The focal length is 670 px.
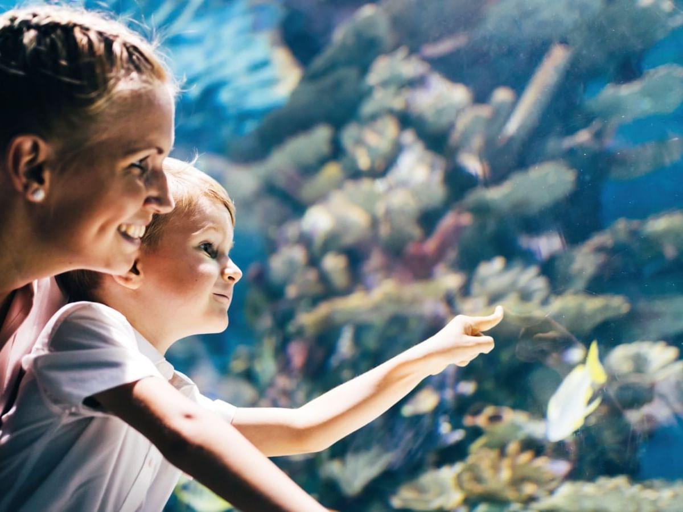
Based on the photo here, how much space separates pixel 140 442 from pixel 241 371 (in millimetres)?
2178

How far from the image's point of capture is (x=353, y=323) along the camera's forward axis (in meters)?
2.65

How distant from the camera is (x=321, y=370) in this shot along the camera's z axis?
2.67 meters

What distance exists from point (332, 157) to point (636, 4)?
1.27 metres

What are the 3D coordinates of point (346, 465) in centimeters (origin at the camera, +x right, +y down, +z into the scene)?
(2, 79, 252)

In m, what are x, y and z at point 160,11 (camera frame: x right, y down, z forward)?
(-0.89, -1.20, 3.27)

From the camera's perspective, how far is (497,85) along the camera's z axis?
7.92 ft

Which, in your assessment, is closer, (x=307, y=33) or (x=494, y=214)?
(x=494, y=214)

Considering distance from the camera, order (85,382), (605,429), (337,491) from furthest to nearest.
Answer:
(337,491) → (605,429) → (85,382)

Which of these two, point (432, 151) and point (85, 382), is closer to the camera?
point (85, 382)

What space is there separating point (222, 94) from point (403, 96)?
37.2 inches

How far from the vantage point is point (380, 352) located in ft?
8.44

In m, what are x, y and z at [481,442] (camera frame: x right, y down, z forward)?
(0.50, 0.67, 2.37)

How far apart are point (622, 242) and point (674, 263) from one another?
0.16 metres

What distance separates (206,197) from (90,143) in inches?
11.7

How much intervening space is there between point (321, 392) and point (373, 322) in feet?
1.15

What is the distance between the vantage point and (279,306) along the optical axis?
278 cm

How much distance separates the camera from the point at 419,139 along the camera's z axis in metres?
2.66

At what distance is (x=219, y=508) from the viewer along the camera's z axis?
2701 mm

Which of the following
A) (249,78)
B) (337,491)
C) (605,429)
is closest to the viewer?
(605,429)

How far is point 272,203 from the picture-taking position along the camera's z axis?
2883 millimetres

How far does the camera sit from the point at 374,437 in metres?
2.49

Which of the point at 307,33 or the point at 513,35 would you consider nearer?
the point at 513,35
